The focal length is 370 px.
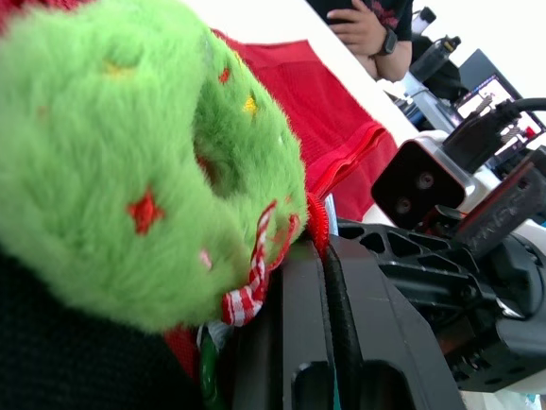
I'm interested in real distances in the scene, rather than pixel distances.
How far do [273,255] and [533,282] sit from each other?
9.7cm

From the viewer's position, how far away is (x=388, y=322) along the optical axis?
0.062m

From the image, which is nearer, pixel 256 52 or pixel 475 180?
pixel 475 180

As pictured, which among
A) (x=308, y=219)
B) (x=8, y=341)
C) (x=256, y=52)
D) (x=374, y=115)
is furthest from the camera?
(x=374, y=115)

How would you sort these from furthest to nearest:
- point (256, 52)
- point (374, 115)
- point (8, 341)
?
point (374, 115) → point (256, 52) → point (8, 341)

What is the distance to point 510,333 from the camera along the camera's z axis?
107mm

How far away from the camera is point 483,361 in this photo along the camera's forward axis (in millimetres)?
112

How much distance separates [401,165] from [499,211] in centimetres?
5.9

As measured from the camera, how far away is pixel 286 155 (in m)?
0.078

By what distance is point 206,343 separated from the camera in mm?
71

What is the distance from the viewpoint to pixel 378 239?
11.8cm

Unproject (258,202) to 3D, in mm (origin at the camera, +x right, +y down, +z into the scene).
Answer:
(-3, 0, 73)

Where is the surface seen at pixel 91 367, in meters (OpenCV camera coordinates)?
(-0.030, 0.027, 0.063)

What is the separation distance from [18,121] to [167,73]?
21mm

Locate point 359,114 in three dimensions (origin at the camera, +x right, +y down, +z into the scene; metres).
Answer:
(0.096, -0.100, 0.413)

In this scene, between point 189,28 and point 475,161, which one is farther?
point 475,161

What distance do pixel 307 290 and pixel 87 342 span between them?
0.124 ft

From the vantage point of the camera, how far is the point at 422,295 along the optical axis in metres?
0.110

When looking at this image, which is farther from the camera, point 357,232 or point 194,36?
point 357,232

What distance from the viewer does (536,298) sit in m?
0.115

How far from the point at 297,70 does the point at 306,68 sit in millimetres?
20

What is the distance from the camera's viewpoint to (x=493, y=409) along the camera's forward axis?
0.231 meters
